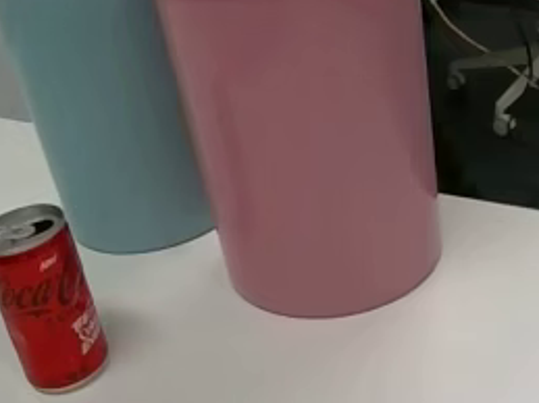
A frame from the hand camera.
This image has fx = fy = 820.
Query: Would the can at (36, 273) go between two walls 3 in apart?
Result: Yep.
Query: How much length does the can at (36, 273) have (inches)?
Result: Measured end to end, the can at (36, 273) is approximately 4 in.
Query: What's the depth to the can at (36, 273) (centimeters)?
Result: The can at (36, 273) has a depth from the camera of 45 cm.
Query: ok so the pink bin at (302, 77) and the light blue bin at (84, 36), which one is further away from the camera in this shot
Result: Measured from the camera, the farther of the pink bin at (302, 77) and the light blue bin at (84, 36) is the light blue bin.
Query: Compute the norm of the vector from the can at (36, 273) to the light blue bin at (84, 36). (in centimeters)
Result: The distance separating the can at (36, 273) and the light blue bin at (84, 36) is roughly 17 cm.
